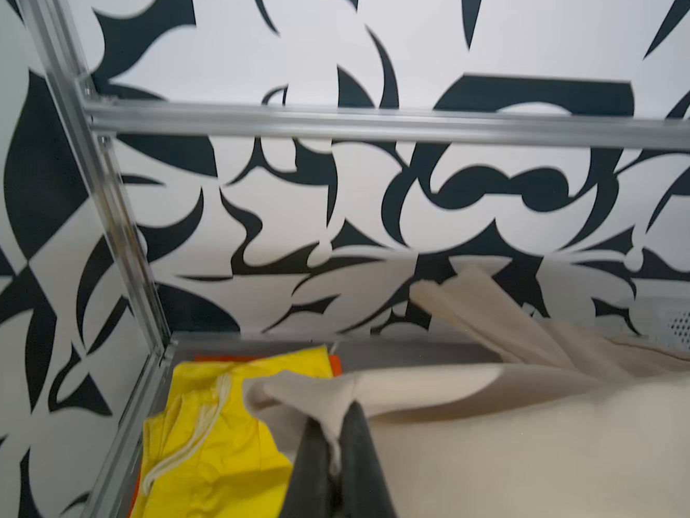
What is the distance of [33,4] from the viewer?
0.338 meters

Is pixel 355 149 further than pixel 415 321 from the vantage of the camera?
No

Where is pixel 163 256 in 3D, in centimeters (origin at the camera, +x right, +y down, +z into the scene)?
(-31.2, -0.5, 58.6)

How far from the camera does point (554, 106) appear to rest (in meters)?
0.479

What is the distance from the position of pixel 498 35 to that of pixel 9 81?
54.9 cm

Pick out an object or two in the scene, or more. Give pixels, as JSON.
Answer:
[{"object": "beige shorts", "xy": [550, 441]}]

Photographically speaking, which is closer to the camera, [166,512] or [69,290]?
[166,512]

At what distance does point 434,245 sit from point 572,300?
0.326m

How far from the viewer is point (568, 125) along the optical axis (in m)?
0.473

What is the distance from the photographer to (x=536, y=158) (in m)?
0.529

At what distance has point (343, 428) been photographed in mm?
85

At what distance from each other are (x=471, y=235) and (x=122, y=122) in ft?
1.803

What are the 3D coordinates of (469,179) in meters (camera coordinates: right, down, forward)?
(0.192, -0.117, 0.542)

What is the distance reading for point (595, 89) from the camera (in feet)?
1.531

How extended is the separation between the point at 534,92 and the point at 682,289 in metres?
0.551

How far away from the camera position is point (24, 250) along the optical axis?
37.0cm

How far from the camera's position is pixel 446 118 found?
0.457 m

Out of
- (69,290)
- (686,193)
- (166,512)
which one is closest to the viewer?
(166,512)
